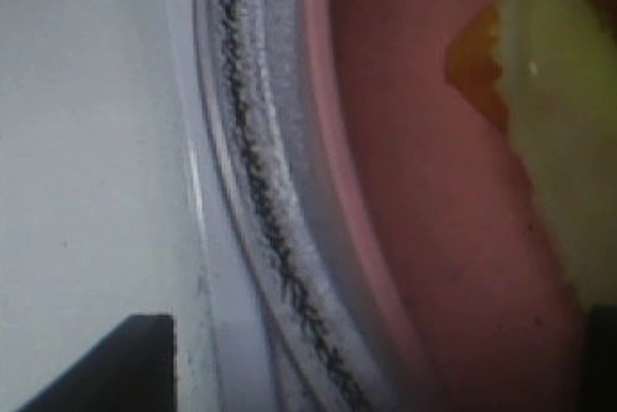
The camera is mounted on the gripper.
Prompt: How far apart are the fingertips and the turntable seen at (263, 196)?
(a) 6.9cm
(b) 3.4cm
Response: b

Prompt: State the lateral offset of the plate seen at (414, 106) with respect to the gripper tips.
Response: right 0.7cm

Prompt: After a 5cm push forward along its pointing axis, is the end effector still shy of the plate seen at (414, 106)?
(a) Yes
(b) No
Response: b

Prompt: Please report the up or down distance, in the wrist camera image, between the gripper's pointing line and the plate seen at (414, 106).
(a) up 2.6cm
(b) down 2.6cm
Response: a

